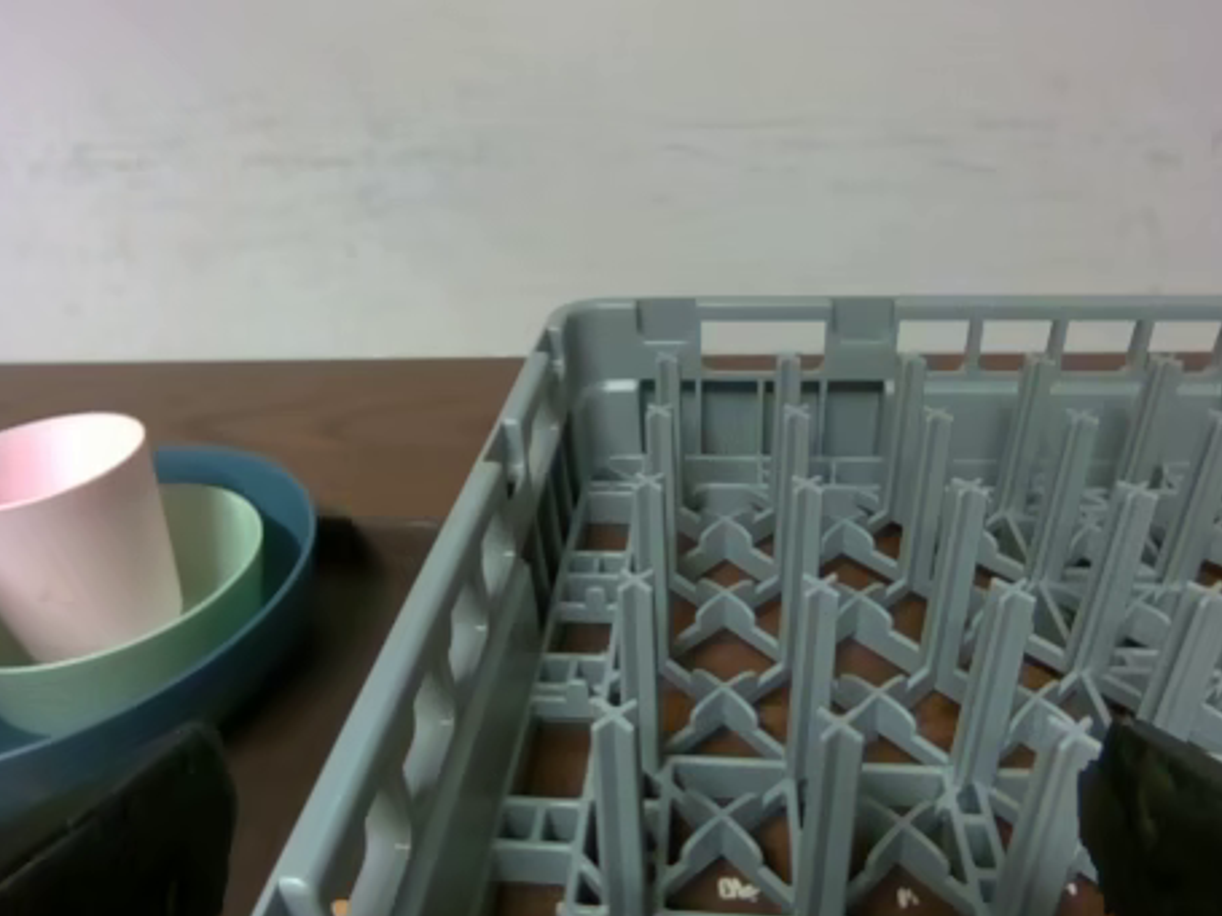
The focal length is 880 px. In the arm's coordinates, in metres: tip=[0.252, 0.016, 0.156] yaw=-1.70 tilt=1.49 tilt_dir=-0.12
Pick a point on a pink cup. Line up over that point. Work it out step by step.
Pink cup: at (41, 506)
Where the gripper would land: below the image
Error right in the image ≈ -0.209 m
Error up in the image ≈ 0.184 m
Image right, in the arm's axes = (cos(yaw), sin(yaw)) = (cos(-1.70), sin(-1.70)) = (-0.129, -0.992)
Image up, in the arm's axes = (-sin(yaw), cos(yaw)) = (0.992, -0.129)
Move = error right × image right + error up × image up = -0.209 × (-0.129, -0.992) + 0.184 × (0.992, -0.129) = (0.209, 0.184) m
New position = tip + move = (0.252, 0.016) + (0.209, 0.184) = (0.461, 0.200) m
Distance to move = √(0.209² + 0.184²) = 0.278 m
Lined up already (within 0.02 m)? 0.278 ≥ 0.02, so no
